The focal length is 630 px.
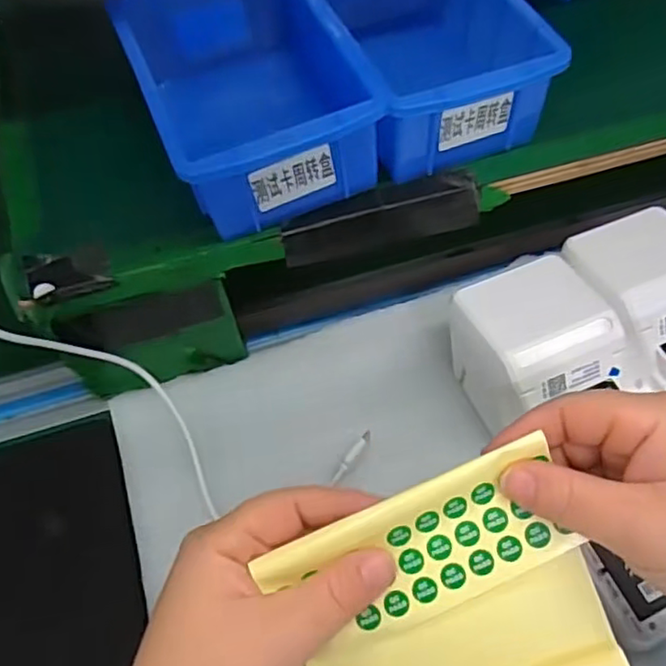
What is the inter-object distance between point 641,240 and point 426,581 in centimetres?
24.5

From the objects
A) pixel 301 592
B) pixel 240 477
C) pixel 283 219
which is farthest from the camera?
pixel 240 477

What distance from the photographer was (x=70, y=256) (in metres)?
0.316

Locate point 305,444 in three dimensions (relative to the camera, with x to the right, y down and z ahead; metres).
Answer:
(-0.016, 0.065, 0.370)

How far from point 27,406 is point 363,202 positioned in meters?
0.244

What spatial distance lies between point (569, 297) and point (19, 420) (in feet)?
1.087

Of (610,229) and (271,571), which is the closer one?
(271,571)

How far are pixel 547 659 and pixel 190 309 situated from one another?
237 mm

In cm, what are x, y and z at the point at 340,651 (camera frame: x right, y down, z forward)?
(0.3, 12.3, 23.8)

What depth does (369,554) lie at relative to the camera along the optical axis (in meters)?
0.230

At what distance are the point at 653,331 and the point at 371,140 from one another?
0.186 m

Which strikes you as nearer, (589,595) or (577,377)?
(589,595)

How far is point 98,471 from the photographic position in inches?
14.12

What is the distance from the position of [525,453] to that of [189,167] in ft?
0.584

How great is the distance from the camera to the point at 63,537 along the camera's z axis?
340 mm

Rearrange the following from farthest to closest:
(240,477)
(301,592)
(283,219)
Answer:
(240,477), (283,219), (301,592)

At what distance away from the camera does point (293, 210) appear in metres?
0.314

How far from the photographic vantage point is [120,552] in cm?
33.5

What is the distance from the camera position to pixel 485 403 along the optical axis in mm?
351

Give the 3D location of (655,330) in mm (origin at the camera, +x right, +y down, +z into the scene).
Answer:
(178, -2, 340)

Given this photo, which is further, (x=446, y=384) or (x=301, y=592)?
(x=446, y=384)

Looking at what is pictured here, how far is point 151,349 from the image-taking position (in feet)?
1.181

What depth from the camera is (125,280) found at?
12.26 inches
